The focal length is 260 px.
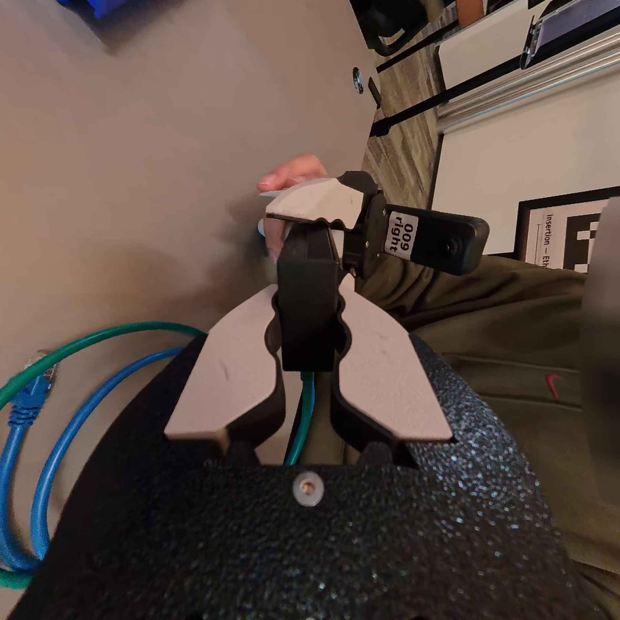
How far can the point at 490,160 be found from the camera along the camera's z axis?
2785 mm

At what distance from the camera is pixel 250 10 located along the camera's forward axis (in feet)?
0.850

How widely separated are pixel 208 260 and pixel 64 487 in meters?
0.184

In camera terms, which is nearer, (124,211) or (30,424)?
(30,424)

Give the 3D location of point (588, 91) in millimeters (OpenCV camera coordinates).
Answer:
(2633, -2068, 2462)

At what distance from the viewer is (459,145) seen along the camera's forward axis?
307.2 centimetres

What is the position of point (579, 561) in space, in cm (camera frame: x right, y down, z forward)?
(27.3, 25.5, 26.3)

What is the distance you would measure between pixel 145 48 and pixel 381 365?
0.277 metres

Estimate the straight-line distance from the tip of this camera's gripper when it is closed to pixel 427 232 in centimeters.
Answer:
13.5

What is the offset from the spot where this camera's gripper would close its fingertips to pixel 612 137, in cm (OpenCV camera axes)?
(259.7, -146.7, 208.8)

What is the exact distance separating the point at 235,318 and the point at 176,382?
0.106 ft

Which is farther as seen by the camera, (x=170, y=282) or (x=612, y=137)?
(x=612, y=137)

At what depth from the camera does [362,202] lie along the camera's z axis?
19.6 cm

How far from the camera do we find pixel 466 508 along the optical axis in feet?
0.153

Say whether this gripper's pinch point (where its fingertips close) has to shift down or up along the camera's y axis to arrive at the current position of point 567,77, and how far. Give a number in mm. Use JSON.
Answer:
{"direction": "up", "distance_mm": 2188}

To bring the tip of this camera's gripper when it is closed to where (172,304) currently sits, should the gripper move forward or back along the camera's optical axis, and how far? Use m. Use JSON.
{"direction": "forward", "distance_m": 0.069}

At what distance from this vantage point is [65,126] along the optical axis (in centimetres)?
16.0

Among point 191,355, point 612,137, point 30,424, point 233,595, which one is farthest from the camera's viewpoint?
point 612,137

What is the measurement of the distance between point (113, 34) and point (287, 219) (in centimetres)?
19.0

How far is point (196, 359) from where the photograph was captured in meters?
0.082

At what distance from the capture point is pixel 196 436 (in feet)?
0.202

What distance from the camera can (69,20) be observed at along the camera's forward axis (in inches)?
6.30

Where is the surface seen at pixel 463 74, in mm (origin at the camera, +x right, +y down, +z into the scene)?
(1782, -2737, 3018)

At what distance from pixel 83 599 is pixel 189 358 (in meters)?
0.052

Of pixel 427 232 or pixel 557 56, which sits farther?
pixel 557 56

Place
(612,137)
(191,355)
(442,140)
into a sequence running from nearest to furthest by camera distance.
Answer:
(191,355) → (612,137) → (442,140)

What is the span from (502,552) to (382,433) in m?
0.027
